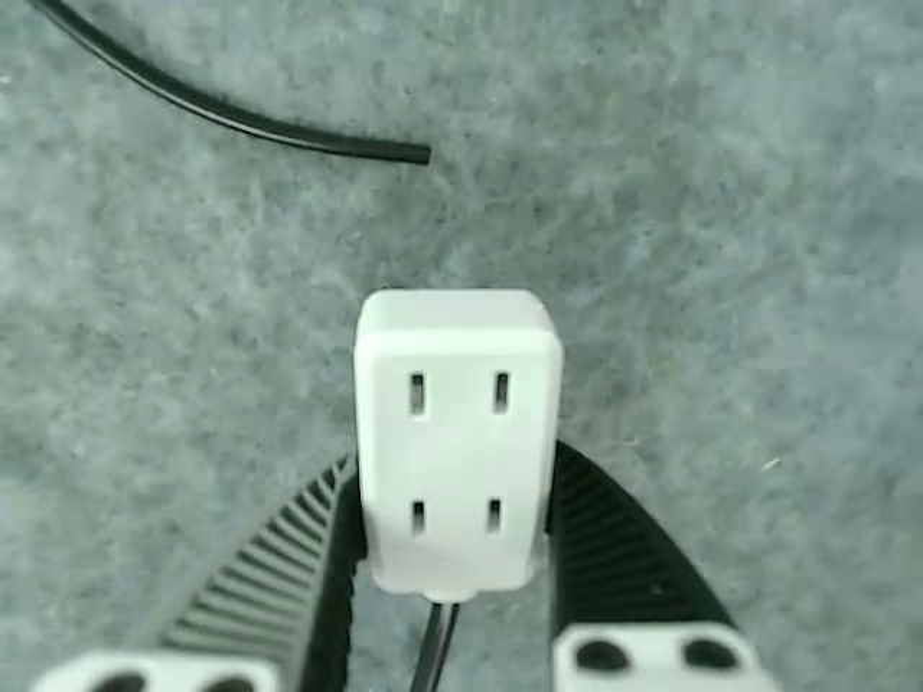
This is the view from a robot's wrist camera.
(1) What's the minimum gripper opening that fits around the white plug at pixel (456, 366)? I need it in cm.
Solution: It's about 3 cm across.
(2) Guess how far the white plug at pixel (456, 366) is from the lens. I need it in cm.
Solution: About 9 cm from the camera.
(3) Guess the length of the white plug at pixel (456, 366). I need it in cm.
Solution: My estimate is 5 cm.
